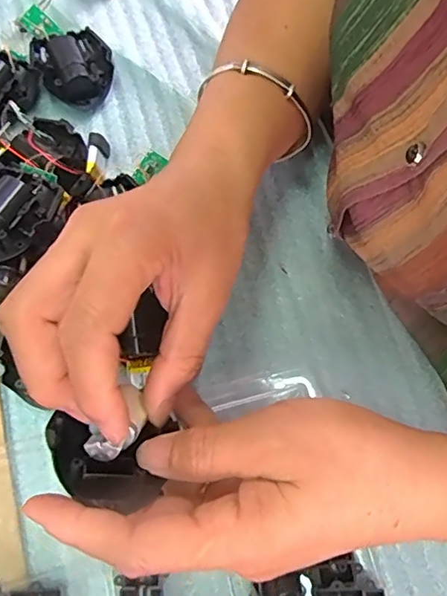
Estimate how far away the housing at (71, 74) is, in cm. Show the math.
Edges: (29, 59), (112, 59)
Real size ~ 5.9 cm
Size in the image = 112 - 29 = 83 px
Focal length ~ 530 px
Distance = focal length * real size / size in the image = 530 * 5.9 / 83 = 37.7 cm
